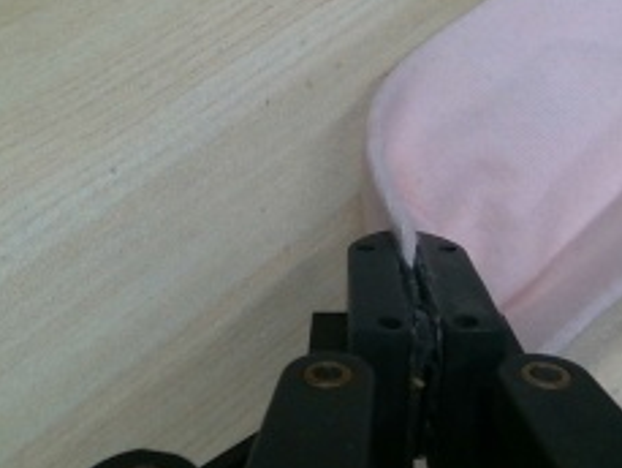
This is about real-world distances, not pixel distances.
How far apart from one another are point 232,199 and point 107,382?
0.041 m

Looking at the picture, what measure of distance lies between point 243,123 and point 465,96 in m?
0.047

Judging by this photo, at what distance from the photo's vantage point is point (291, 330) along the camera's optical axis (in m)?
0.113

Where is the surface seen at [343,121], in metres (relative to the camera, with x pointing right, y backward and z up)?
(0.007, -0.125, 0.024)

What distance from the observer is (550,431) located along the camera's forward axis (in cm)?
5.9

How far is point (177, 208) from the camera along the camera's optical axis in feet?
0.390

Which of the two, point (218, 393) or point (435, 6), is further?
point (435, 6)

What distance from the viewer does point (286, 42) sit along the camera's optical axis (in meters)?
0.129

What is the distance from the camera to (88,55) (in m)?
0.127

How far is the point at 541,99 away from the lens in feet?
0.411

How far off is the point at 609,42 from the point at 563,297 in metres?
0.061

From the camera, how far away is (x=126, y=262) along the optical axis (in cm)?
11.6

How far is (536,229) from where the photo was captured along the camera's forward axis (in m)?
0.116

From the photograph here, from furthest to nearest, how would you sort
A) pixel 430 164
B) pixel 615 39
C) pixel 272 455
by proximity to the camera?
pixel 615 39 → pixel 430 164 → pixel 272 455

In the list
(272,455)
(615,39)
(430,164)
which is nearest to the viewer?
(272,455)

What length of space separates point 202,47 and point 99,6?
0.024 m

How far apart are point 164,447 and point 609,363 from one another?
86 millimetres

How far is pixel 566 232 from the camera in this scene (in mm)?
119

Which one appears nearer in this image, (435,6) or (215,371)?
(215,371)

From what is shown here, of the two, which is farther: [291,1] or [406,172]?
[291,1]

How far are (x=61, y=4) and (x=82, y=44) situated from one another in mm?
11

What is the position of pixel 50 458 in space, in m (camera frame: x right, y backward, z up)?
(-0.046, -0.106, -0.040)

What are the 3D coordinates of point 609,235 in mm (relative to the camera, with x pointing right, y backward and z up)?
(62, -119, 0)
